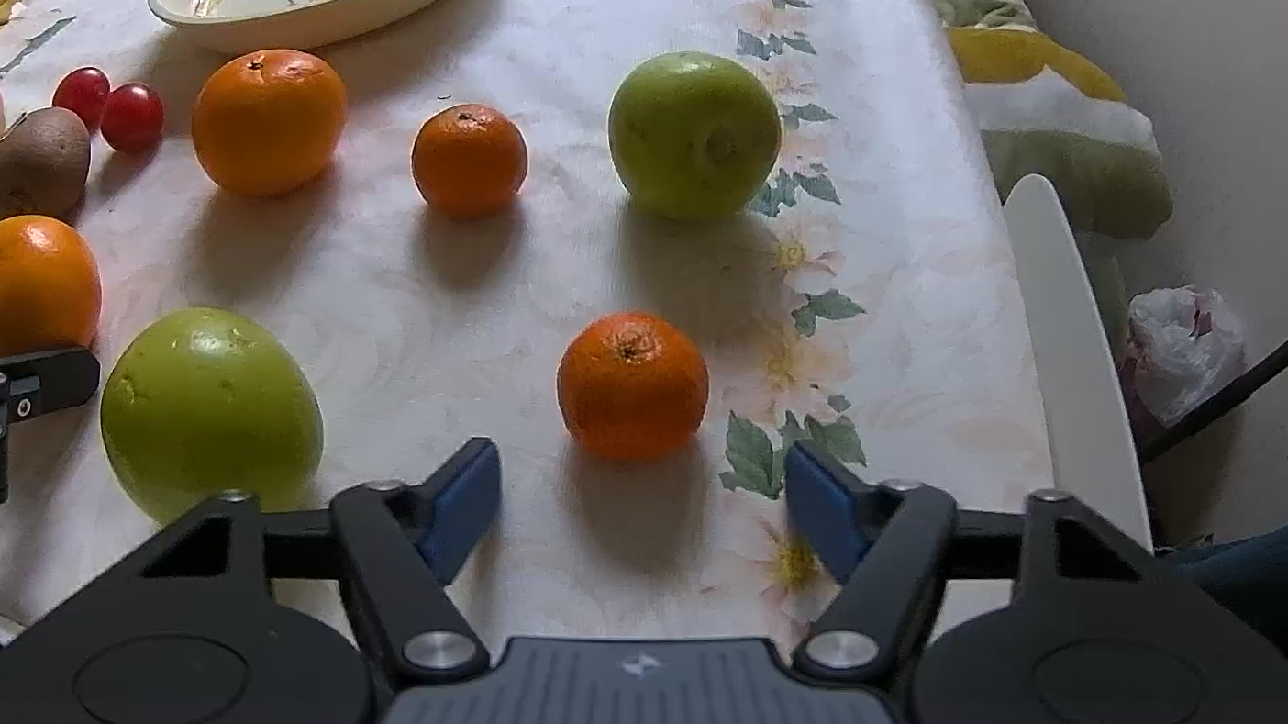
check: width of the large orange @ <630, 377> < 70 mm? (Y/N)
Y

The green apple @ <692, 121> width, in mm?
51 mm

Which is nearer in depth, the green apple @ <692, 121> or the plastic bag @ <1186, 349>?
the green apple

Estimate depth: the large orange @ <630, 377>. I need it in mm.
149 mm

